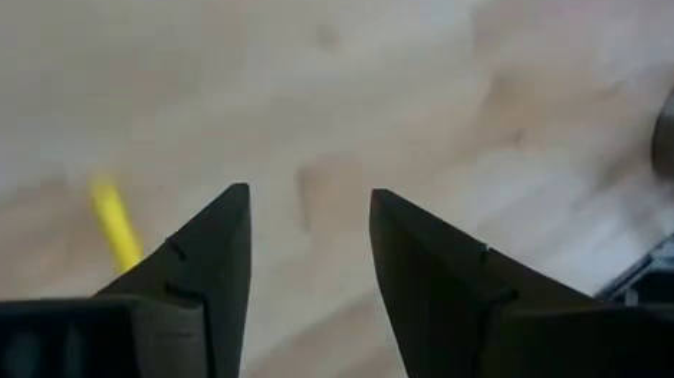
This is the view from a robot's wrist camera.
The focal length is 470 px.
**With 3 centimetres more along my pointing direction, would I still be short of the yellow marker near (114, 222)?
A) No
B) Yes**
B) Yes

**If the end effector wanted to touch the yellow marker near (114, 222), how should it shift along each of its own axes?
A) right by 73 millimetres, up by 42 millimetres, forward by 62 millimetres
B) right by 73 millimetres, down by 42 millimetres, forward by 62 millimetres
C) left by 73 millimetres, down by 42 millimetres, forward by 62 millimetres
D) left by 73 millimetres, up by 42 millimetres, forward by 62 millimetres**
C) left by 73 millimetres, down by 42 millimetres, forward by 62 millimetres

